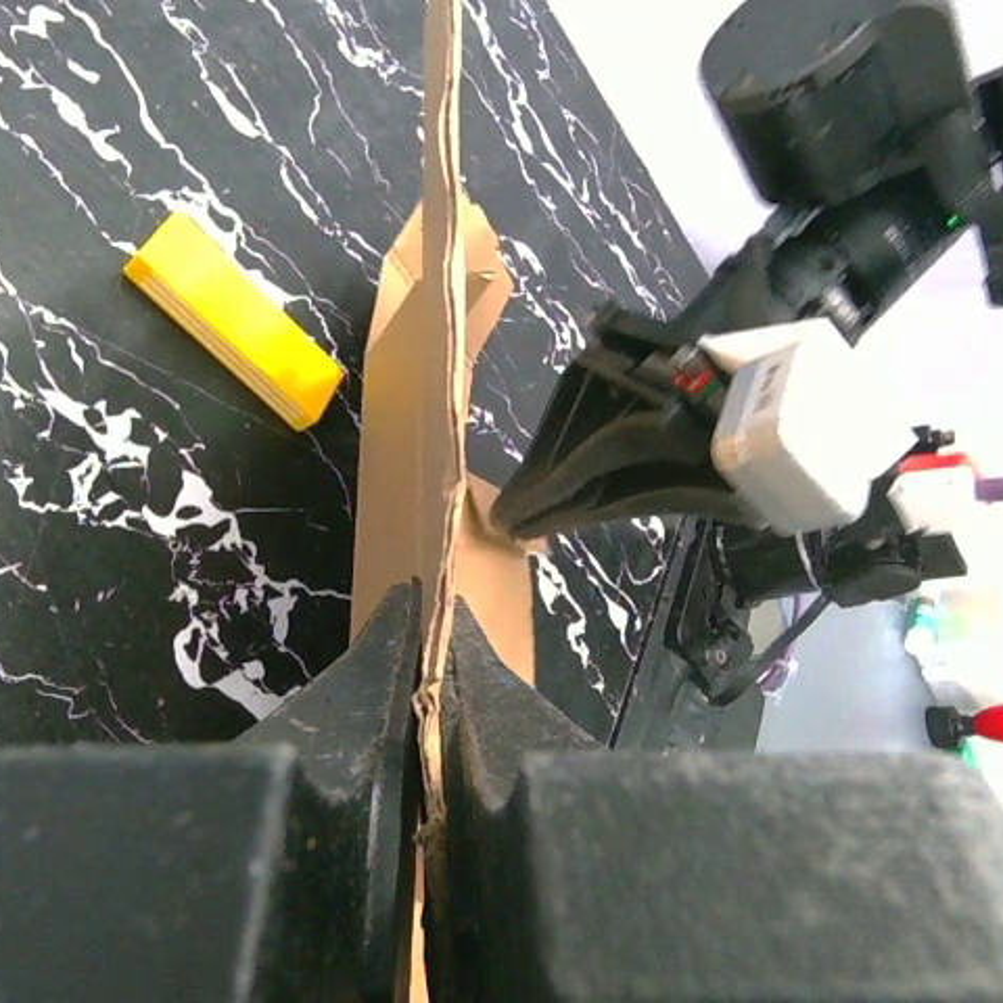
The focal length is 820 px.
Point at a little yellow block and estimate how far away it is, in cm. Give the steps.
Location: (182, 266)
Opposite edges: (150, 238), (323, 411)
Size in the image = √((323 − 150)² + (411 − 238)²) = 245 px
Real size ≈ 8.7 cm
Depth = focal length × real size / size in the image = 820 × 8.7 / 245 = 29.1 cm
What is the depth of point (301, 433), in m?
0.328
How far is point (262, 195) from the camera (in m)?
0.344
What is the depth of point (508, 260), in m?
0.463
